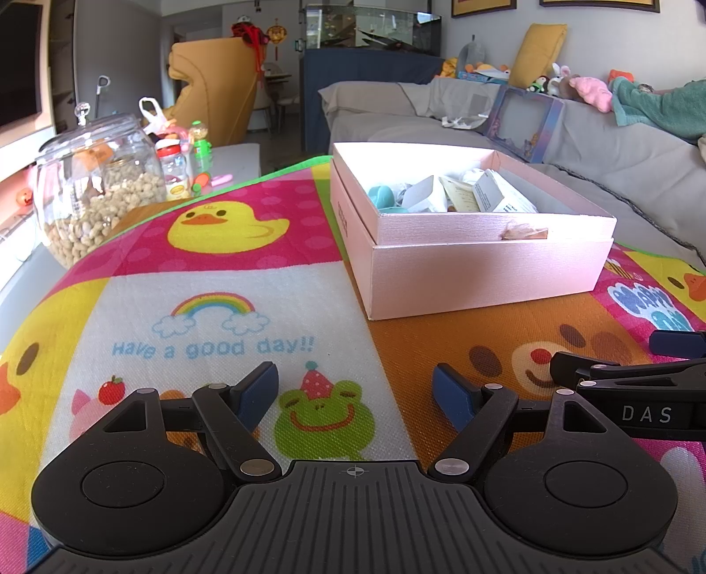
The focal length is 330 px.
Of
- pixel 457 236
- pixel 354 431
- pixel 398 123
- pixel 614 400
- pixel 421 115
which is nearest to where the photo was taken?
pixel 614 400

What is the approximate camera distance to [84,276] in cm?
22.6

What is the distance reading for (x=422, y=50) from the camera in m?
1.981

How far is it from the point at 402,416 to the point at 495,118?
59.27 inches

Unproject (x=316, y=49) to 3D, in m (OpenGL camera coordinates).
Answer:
(-0.234, 1.562, -1.700)

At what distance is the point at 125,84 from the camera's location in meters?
2.397

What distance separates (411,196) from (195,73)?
181.3 centimetres

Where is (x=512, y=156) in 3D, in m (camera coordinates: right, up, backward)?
(0.601, 0.508, -1.059)

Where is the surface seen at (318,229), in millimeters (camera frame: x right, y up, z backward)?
(-32, 58, -304)

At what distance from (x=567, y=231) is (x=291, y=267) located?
0.204 meters

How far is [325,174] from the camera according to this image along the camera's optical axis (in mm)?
423

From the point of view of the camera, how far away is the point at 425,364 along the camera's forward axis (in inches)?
6.88

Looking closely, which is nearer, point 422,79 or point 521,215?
point 521,215

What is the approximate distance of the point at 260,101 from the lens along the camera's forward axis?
317.8cm

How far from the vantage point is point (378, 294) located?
0.622 feet

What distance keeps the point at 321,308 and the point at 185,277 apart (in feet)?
0.367

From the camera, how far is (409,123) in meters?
1.381

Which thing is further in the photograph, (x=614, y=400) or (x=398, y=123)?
(x=398, y=123)

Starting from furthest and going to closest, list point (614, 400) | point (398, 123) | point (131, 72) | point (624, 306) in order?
point (131, 72)
point (398, 123)
point (624, 306)
point (614, 400)

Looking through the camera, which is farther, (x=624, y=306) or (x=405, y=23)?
(x=405, y=23)

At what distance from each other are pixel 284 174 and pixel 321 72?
6.169ft

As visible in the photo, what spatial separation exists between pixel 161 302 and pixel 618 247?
1.768 ft

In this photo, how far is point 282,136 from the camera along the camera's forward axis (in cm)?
314.2
